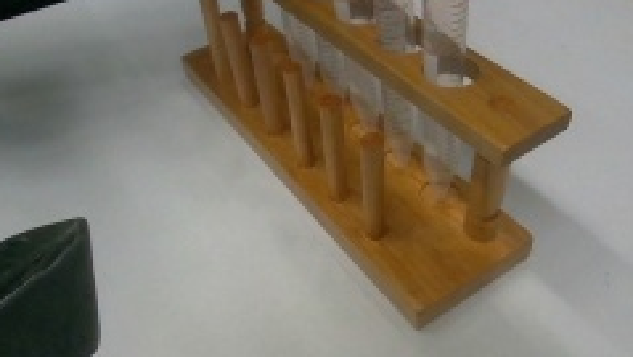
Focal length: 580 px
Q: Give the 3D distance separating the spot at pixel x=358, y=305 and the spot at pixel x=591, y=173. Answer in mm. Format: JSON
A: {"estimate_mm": 147}
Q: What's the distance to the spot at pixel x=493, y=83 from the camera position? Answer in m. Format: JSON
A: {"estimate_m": 0.221}
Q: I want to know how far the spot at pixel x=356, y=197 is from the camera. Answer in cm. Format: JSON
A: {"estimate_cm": 28.1}
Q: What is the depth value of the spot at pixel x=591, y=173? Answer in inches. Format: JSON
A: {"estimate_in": 11.9}
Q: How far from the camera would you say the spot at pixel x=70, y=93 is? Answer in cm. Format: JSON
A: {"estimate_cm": 38.9}
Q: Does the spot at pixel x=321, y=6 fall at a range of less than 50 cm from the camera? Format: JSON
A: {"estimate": true}
